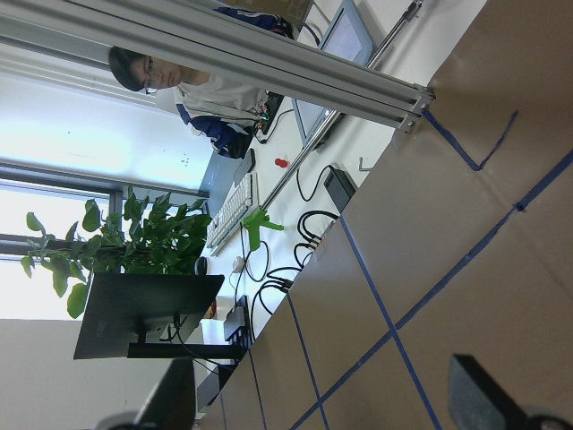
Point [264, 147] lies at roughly 131.7 centimeters from the camera.
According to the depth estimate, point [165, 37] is 44.2 centimeters from the camera.
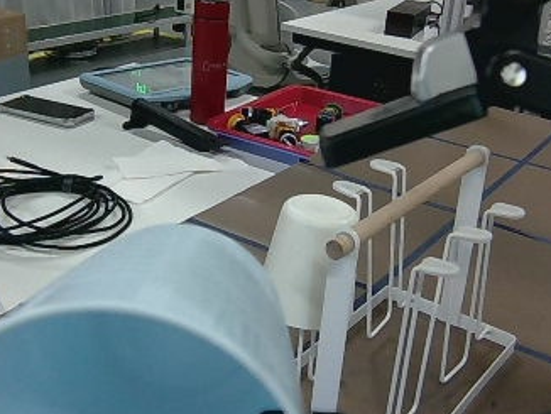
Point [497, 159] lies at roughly 115.8 centimeters from the camera.
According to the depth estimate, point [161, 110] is 136.0 centimeters from the camera.
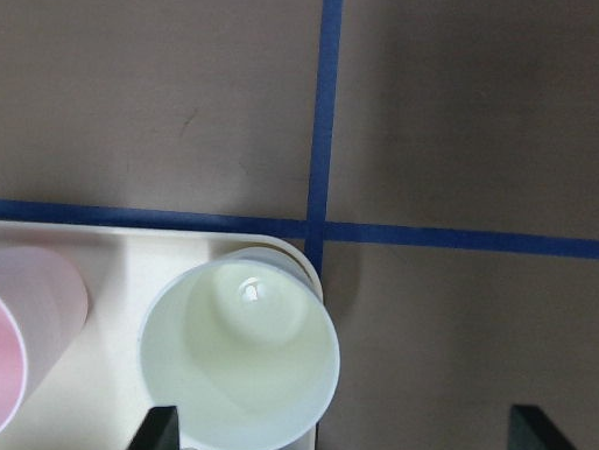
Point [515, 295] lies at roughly 28.6 centimeters from the camera.
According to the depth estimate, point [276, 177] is 28.1 centimeters from the camera.
